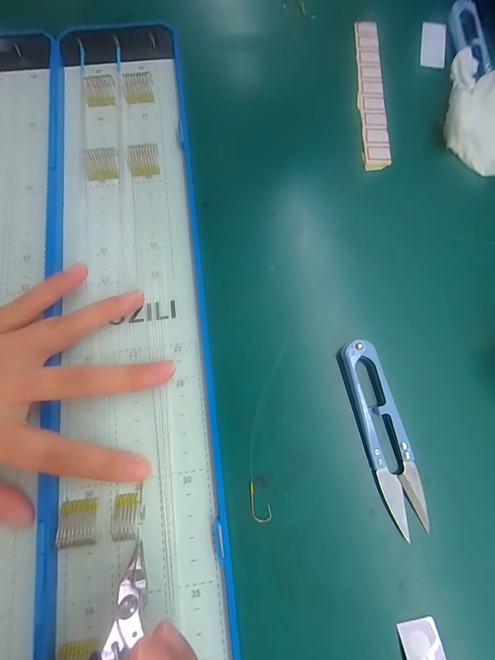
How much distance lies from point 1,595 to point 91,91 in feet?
1.011

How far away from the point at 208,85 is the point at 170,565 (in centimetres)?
44.8

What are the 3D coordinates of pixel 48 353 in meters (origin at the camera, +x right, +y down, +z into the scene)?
(-0.106, 0.012, 0.161)

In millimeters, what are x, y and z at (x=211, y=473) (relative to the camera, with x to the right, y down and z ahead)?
(-19, 76, 161)

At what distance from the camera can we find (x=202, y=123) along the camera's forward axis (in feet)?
1.393

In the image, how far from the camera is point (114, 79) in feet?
0.720

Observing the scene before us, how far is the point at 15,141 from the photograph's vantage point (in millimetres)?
210

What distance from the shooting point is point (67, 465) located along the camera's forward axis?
0.144 metres

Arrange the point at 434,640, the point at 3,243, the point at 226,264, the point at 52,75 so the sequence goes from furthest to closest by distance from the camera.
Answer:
the point at 226,264 > the point at 52,75 > the point at 3,243 > the point at 434,640

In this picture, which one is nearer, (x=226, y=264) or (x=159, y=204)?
(x=159, y=204)

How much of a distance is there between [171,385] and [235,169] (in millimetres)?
454

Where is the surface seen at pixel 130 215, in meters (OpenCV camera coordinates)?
(-0.076, -0.075, 0.197)

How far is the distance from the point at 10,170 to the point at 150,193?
0.313ft

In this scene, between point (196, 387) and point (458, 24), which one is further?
point (458, 24)

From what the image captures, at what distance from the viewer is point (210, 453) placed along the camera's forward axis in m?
0.163

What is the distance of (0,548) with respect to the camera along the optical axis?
0.151m

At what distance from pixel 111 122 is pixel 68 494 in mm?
240

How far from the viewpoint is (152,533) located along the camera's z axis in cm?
15.4

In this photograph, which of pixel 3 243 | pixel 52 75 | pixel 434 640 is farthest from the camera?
pixel 52 75

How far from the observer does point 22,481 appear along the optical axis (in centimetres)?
15.8

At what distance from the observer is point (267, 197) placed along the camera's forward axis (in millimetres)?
539

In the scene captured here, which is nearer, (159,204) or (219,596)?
(219,596)

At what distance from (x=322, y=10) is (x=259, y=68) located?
78 mm
